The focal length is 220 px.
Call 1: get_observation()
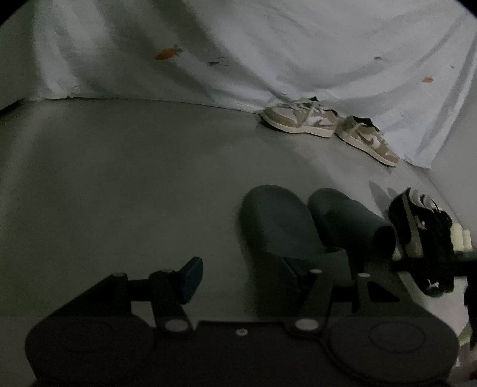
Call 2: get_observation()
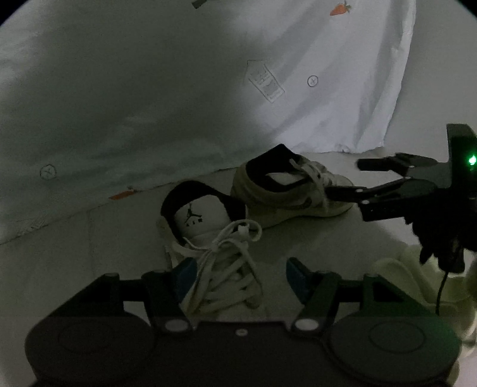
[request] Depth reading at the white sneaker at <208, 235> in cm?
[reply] Approx. 21.4 centimeters.
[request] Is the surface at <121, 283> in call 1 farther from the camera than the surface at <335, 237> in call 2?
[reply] No.
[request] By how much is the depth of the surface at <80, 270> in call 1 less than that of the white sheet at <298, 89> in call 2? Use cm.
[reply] 22.4 centimeters.
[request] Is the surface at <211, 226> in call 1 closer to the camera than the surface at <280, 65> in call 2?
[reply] Yes.
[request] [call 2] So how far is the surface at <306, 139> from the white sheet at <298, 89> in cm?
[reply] Approx. 13.6 centimeters.
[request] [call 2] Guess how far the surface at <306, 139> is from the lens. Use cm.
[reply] Approx. 50.7 centimeters.
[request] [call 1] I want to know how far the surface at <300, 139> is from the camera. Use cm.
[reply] Approx. 55.1 centimeters.
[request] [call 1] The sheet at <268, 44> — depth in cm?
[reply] Approx. 45.1 centimeters.
